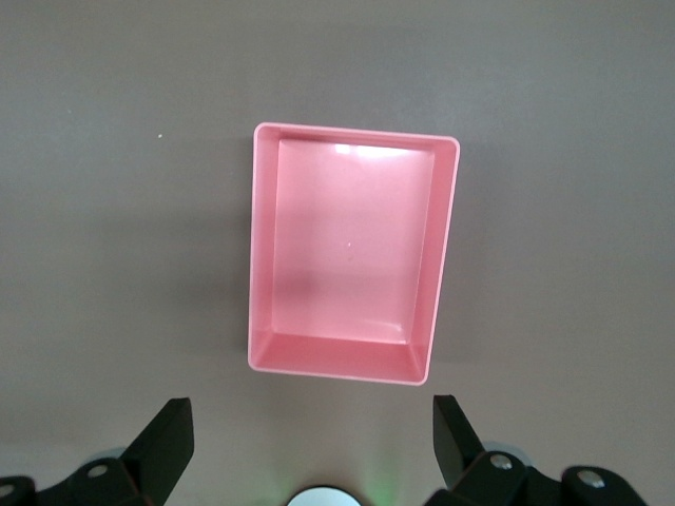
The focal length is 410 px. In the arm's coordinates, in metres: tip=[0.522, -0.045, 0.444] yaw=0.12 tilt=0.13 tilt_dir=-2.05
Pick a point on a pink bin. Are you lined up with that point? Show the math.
Pink bin: at (348, 257)
Where the gripper would land: (351, 228)
Offset right in the image ≈ -0.004 m
Offset up in the image ≈ -0.045 m
Image right, in the arm's axes = (cos(yaw), sin(yaw)) = (cos(0.12), sin(0.12)) = (0.993, 0.120)
Image up, in the arm's axes = (-sin(yaw), cos(yaw)) = (-0.120, 0.993)
Move = offset right * image right + offset up * image up = -0.004 * (0.993, 0.120) + (-0.045) * (-0.120, 0.993) = (0.001, -0.045) m
Target = tip + move = (0.522, -0.045) + (0.001, -0.045) = (0.523, -0.090) m
Length of the move = sqrt(0.001^2 + (-0.045)^2) = 0.045 m
Lined up (within 0.02 m)? 0.045 >= 0.02, so no
